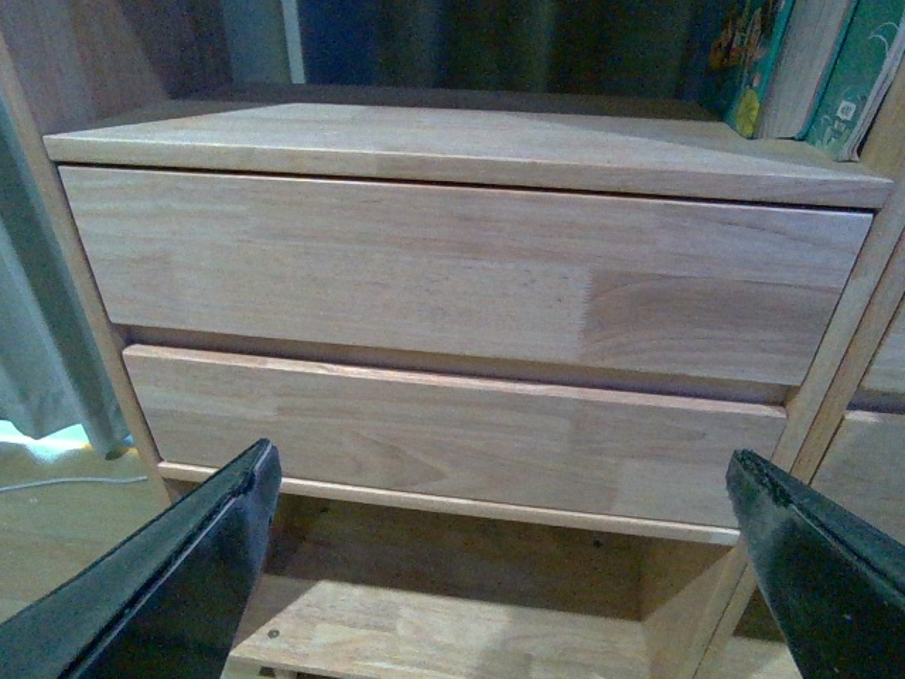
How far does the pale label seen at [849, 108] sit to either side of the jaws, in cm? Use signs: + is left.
-25.1
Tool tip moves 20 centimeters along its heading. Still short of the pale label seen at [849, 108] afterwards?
yes
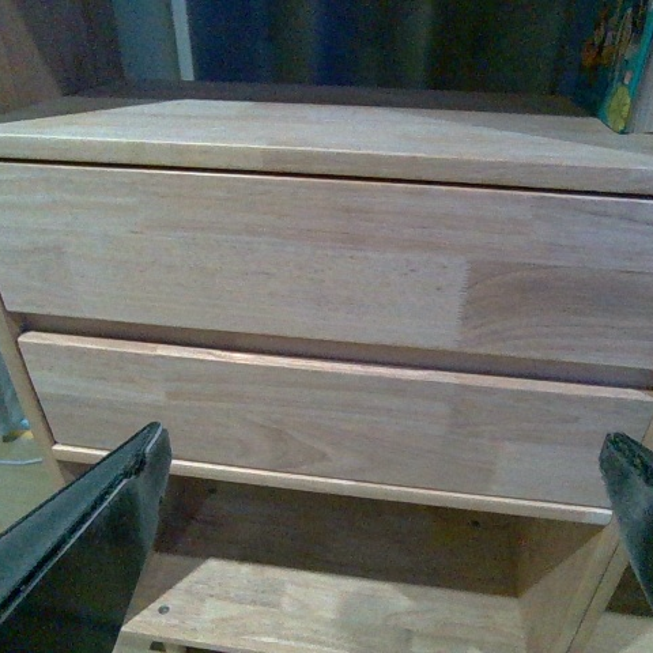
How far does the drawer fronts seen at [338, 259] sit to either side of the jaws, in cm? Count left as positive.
+0.7
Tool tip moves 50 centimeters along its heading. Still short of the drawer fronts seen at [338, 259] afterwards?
no
